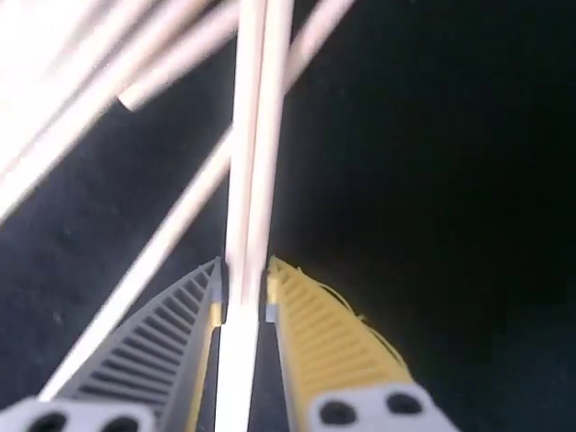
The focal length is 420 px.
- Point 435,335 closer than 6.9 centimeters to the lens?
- no
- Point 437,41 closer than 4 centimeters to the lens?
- no
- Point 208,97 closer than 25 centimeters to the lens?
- yes
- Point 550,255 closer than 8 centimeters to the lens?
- no
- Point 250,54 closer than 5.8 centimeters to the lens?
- no
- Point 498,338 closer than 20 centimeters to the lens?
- yes
